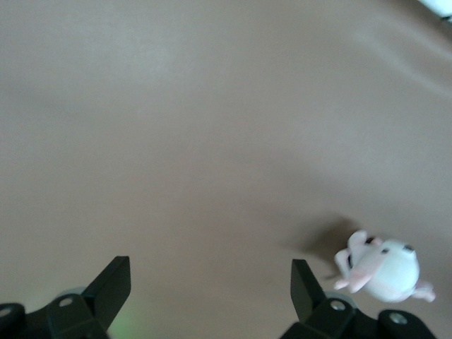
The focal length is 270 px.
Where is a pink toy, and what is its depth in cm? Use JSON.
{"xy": [380, 266], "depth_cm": 52.1}
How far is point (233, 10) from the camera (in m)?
0.495
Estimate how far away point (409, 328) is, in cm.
9.1
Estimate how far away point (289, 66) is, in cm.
51.9
